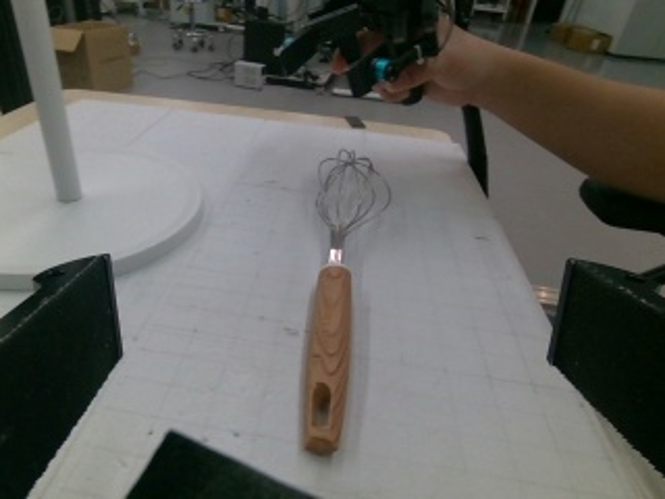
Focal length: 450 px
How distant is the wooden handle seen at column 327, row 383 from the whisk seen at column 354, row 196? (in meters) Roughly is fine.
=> The distance is about 0.24 m.
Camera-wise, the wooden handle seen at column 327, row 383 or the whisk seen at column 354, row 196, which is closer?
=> The wooden handle is closer.
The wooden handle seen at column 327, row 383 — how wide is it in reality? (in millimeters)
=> Probably around 21 mm.
